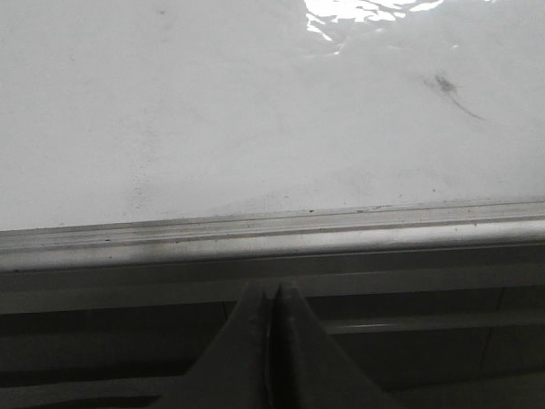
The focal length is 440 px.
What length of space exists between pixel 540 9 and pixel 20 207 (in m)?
0.250

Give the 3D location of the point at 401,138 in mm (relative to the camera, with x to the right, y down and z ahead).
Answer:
(57, -29, 197)

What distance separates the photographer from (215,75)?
0.662ft

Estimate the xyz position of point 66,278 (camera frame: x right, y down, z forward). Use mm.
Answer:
(-90, 32, 196)

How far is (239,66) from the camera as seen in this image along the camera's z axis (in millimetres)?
202

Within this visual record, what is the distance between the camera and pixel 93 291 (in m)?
0.195

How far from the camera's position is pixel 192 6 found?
204 millimetres

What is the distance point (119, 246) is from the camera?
19.6cm

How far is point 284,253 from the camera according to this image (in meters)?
0.196

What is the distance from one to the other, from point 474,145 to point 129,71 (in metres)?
0.159

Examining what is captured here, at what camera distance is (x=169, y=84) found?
0.663 ft

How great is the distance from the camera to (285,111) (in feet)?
0.655

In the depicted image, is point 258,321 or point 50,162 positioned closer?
point 258,321

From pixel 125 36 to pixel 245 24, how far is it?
56 mm

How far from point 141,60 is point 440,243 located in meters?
0.157

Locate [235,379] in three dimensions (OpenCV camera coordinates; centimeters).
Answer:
(-0.6, 2.7, 7.1)

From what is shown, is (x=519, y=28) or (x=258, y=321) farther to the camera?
(x=519, y=28)

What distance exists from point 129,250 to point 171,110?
6.6cm

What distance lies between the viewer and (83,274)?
19.6 centimetres

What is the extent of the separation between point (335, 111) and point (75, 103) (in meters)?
0.119
